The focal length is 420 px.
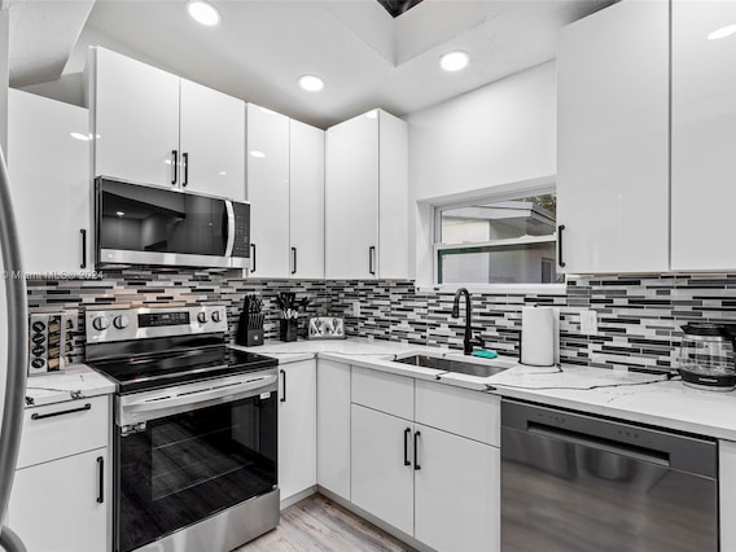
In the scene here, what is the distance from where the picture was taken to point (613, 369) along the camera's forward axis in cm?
201

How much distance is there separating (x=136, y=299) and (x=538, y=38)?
2.44 m

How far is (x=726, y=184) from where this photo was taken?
1456 mm

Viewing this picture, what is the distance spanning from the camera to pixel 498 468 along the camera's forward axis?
5.56 ft

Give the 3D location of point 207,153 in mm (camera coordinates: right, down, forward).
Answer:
(-885, -675, 2257)

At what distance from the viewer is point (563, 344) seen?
2.17 meters

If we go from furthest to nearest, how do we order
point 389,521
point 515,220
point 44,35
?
point 515,220 → point 389,521 → point 44,35

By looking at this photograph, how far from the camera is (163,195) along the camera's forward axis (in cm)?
203

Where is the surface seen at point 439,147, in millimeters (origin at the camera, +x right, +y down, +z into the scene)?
(446, -805, 2611)

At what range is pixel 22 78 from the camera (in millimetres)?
1906

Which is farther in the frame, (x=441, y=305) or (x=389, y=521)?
(x=441, y=305)

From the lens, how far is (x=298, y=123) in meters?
2.72

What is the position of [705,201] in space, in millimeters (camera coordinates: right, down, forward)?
(1177, -260, 1497)

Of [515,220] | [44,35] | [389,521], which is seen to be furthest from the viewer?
[515,220]

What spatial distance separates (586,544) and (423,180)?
202 cm

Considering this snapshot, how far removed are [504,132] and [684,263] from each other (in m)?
1.15

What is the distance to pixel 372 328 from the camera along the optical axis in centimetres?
301

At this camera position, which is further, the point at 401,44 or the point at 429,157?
the point at 429,157

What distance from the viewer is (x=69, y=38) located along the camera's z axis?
171cm

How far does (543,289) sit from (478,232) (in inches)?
22.6

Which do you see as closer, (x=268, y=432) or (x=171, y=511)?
(x=171, y=511)

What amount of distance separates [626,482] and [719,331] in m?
0.69

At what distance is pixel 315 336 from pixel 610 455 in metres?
1.96
